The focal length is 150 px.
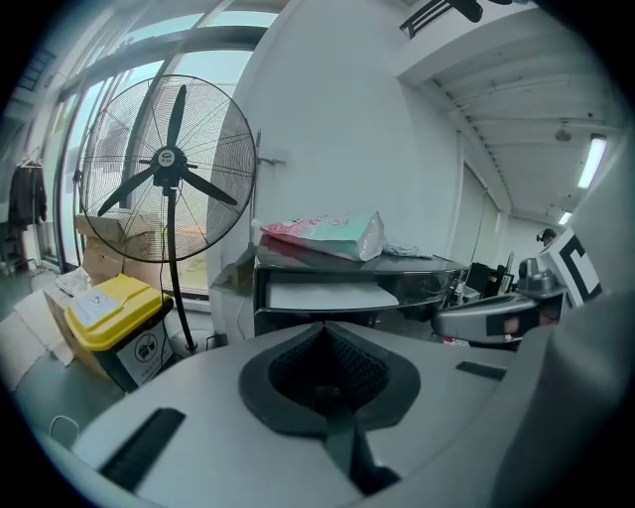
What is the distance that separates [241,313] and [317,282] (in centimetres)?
70.1

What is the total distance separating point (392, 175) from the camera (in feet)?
3.31

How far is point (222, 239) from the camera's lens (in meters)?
0.74

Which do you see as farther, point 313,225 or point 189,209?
point 189,209

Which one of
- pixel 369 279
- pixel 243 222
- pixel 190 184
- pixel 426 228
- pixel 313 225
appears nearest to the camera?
pixel 369 279

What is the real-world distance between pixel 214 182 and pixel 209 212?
0.473 ft

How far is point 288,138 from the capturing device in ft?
2.39

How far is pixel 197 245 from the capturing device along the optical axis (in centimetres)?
53.0

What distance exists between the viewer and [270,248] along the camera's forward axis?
23.0cm

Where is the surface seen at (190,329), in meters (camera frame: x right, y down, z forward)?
(-0.919, 0.560, 0.806)

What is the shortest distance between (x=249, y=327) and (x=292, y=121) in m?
1.20

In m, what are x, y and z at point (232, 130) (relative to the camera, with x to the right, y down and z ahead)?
(-0.403, -0.567, 0.525)

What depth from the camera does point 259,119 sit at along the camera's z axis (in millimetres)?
645

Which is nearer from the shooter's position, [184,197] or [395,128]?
[184,197]

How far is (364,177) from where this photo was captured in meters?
0.94

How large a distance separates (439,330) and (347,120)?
117.2cm

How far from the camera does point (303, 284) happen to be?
0.18 m

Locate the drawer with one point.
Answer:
(327, 296)
